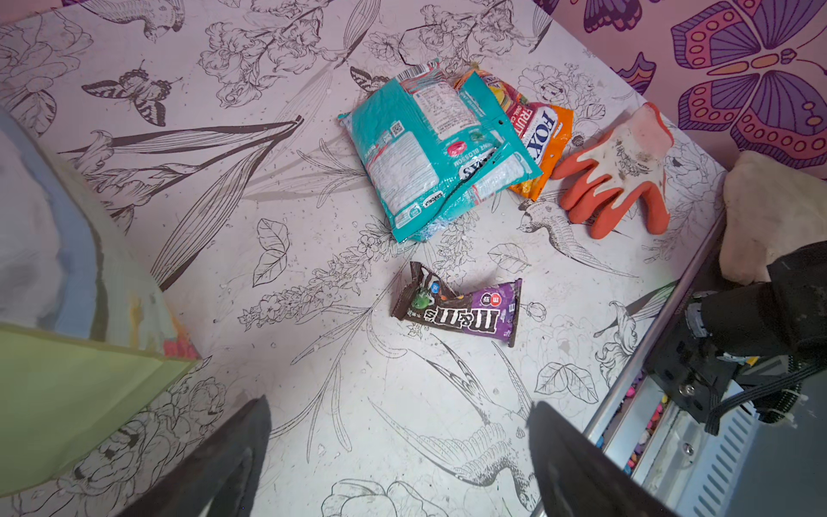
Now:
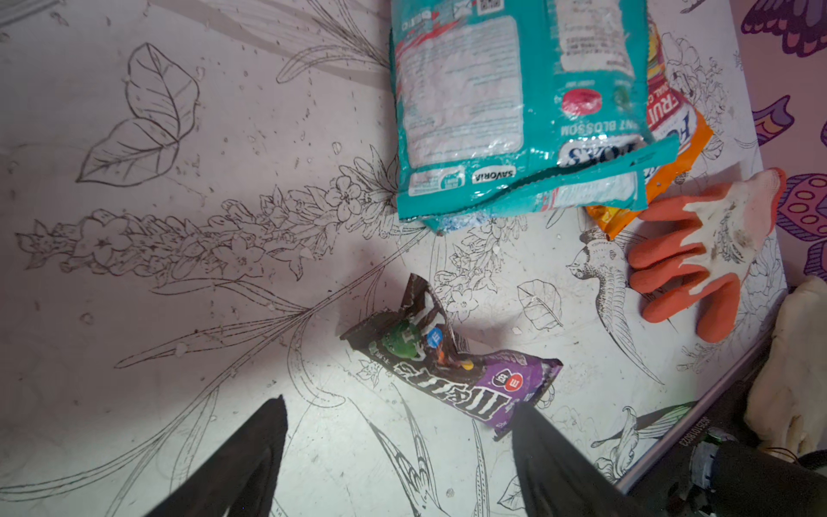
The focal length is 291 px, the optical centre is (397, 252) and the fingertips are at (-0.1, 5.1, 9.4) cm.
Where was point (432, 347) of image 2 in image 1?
[435, 293]
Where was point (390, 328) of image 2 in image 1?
[413, 297]
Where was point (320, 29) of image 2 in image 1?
[328, 175]
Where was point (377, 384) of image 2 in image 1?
[421, 336]
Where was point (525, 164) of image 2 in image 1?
[445, 187]
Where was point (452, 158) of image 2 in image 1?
[409, 201]
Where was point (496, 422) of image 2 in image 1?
[502, 331]
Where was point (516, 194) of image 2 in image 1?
[449, 202]
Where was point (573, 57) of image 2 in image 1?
[443, 133]
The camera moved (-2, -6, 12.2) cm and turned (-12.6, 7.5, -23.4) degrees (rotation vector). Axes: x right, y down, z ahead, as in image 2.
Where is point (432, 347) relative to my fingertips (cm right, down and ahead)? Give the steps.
Match in image 1: (435, 293)
Lens distortion: small
Without the rotation = (435, 293) rotated by (12.6, -7.5, 23.4) degrees = (391, 234)
Shift in y = 234 - 347 = -113 px
Pixels from centre = 234 - 252 = -18 px
Depth = (focal length · move down - pixels from centre · move ahead) / shift = (291 · (-6) - (-18) · 12.2) / (-113) = (-1746 - (-219.6)) / (-113) = -1526.4 / (-113) = 13.5 cm
Right of the camera ≈ 1.6 cm
Down from the camera ≈ 4.1 cm
From the fingertips = (right, down, depth) - fingertips = (1.6, 4.1, 13.5) - (-0.1, 5.1, 9.4) = (1.7, -1.0, 4.1) cm
Would the fingertips close on that exact spot? no
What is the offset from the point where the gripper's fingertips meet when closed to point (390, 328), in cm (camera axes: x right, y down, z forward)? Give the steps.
Match in image 1: (413, 297)
Lens distortion: small
Without the rotation = (413, 297) rotated by (12.6, -7.5, 23.4) degrees = (370, 229)
Shift in y = 229 - 328 = -99 px
Pixels from centre = 229 - 252 = -23 px
Depth = (focal length · move down - pixels from centre · move ahead) / shift = (291 · (-6) - (-23) · 12.2) / (-99) = (-1746 - (-280.6)) / (-99) = -1465.4 / (-99) = 14.8 cm
Right of the camera ≈ -0.4 cm
Down from the camera ≈ 3.6 cm
From the fingertips = (right, down, depth) - fingertips = (-0.4, 3.6, 14.8) - (-0.1, 5.1, 9.4) = (-0.3, -1.5, 5.4) cm
Would the fingertips close on that exact spot? no
